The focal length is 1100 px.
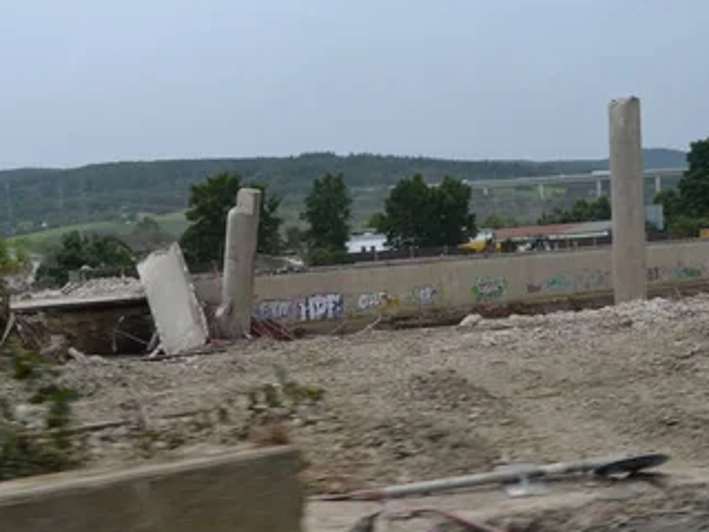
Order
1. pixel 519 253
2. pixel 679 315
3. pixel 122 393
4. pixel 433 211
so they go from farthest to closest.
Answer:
pixel 433 211
pixel 519 253
pixel 679 315
pixel 122 393

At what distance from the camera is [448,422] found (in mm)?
10372

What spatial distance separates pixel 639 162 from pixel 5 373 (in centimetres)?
2573

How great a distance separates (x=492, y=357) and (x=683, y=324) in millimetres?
3896

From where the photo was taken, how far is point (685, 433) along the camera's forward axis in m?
10.1

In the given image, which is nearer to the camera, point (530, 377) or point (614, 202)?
point (530, 377)

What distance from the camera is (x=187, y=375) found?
590 inches

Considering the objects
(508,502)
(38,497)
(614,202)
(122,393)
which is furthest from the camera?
(614,202)

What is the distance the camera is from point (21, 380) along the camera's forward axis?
679cm

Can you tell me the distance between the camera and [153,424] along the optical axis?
29.7 feet

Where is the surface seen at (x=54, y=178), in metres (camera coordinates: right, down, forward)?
(-18.25, -5.31, 66.89)

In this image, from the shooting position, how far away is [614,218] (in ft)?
101

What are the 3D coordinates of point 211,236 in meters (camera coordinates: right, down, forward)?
(-6.87, -1.43, 52.95)

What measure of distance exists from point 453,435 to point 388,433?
0.58m

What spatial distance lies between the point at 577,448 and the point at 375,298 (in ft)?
81.1

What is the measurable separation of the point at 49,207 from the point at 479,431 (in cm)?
5446

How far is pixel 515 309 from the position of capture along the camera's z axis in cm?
3465

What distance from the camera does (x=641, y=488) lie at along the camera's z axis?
8.05 m

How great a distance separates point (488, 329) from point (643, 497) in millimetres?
11522

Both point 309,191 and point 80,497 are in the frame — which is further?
point 309,191

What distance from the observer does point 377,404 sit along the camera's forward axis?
11.1 metres

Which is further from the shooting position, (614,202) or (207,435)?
(614,202)

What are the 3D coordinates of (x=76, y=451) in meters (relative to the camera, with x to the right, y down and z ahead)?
(-1.71, 1.13, 6.69)
